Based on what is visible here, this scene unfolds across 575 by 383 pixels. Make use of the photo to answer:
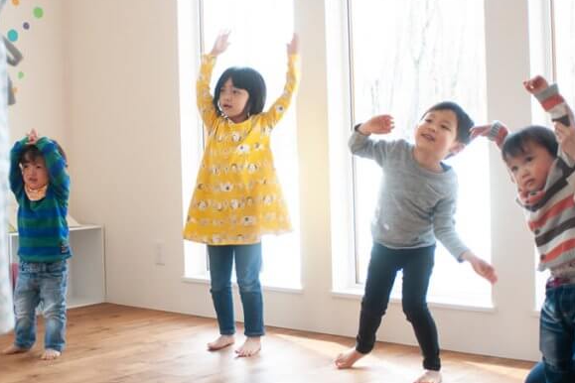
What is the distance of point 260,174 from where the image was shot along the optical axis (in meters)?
3.37

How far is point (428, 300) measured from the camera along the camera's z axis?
3322 mm

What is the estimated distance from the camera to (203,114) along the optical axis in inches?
137

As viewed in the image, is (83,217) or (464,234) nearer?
(464,234)

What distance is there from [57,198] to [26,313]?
0.46 metres

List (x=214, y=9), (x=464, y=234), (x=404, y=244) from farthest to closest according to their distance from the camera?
(x=214, y=9), (x=464, y=234), (x=404, y=244)

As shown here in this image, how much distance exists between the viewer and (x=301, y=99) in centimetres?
364

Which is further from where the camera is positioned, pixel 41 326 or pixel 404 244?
pixel 41 326

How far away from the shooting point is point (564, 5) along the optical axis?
308 cm

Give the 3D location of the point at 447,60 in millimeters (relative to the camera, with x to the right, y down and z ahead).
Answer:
(640, -529, 3388)

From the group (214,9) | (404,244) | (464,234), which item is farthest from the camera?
(214,9)

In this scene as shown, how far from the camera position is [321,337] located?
3.50 m

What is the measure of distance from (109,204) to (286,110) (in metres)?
1.53

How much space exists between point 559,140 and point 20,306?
215 cm

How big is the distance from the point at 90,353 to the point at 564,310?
1.84 meters

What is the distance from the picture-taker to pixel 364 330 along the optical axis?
2924mm

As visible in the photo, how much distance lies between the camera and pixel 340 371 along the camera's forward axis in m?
2.90

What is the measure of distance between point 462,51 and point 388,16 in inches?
15.0

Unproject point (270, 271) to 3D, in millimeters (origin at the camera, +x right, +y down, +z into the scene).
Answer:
(-82, 379, 4014)

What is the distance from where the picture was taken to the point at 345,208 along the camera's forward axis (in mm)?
3659

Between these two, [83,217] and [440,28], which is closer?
[440,28]

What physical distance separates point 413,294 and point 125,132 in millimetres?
2136

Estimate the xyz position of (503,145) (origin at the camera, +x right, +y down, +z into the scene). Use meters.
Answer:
(0.60, -0.13, 2.36)
